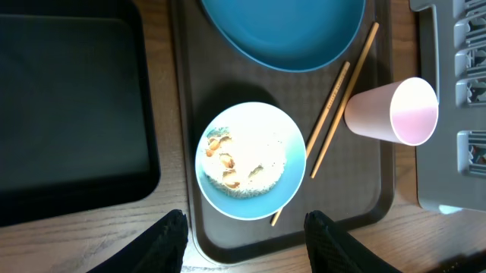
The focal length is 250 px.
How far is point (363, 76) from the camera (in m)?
0.351
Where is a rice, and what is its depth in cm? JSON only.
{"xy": [244, 158], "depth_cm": 28.0}
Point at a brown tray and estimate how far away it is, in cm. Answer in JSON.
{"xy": [223, 80], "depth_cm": 28.2}
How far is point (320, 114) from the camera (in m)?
0.330
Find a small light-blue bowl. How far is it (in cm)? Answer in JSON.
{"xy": [252, 116], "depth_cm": 26.6}
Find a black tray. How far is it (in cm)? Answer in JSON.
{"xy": [80, 155], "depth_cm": 23.6}
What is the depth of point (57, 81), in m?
0.228
